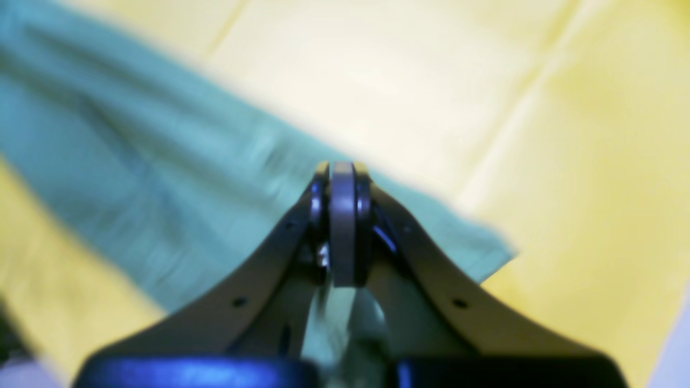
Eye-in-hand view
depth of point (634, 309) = 0.229 m
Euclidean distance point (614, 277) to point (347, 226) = 0.260 m
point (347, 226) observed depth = 0.093 m
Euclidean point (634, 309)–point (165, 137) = 0.405 m
